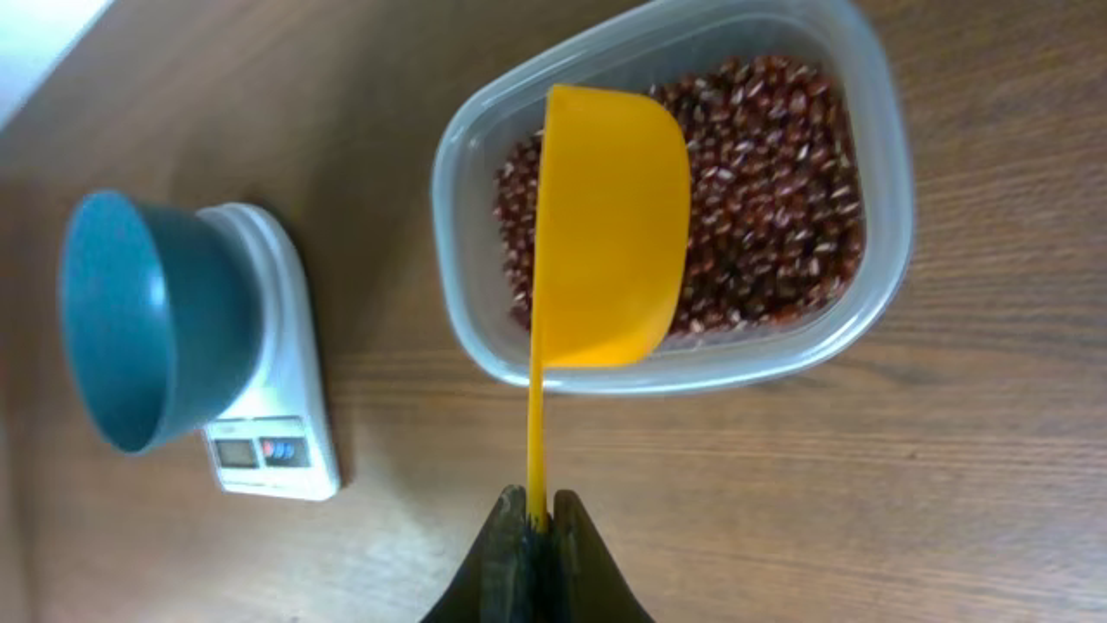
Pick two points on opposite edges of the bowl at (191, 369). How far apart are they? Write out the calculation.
Real span ≈ 14.1 cm
Opposite edges: (159, 208), (159, 443)
Span in the image = 443 − 208 = 235 px
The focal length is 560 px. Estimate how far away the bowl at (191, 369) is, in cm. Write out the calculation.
Distance from the camera = focal length × real span / span in the image = 560 × 14.1 / 235 = 33.6 cm
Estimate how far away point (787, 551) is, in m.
0.233
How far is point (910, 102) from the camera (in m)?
0.199
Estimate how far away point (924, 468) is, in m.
0.204
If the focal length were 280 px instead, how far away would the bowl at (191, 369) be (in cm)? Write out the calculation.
Distance from the camera = focal length × real span / span in the image = 280 × 14.1 / 235 = 16.8 cm
